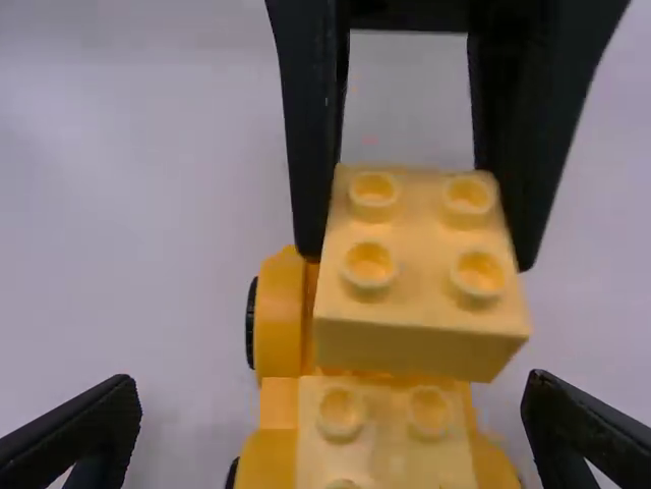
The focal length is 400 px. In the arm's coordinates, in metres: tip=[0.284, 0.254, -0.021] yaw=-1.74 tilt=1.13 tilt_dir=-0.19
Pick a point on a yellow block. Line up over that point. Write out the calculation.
Yellow block: pixel (419, 294)
Going straight down, the gripper lands at: (329, 395)
Error right in the picture ≈ 0.014 m
Error up in the picture ≈ 0.002 m
Picture right, in the arm's axes = (cos(yaw), sin(yaw)) = (cos(-1.74), sin(-1.74)) = (-0.168, -0.986)
Picture up, in the arm's axes = (-sin(yaw), cos(yaw)) = (0.986, -0.168)
Move = error right × picture right + error up × picture up = 0.014 × (-0.168, -0.986) + 0.002 × (0.986, -0.168) = (0.000, -0.014) m
Target = tip + move = (0.284, 0.254) + (0.000, -0.014) = (0.284, 0.240) m
Distance to move = √(0.000² + (-0.014)²) = 0.014 m
Lined up before the move (within 0.02 m)? 0.014 < 0.02, so yes
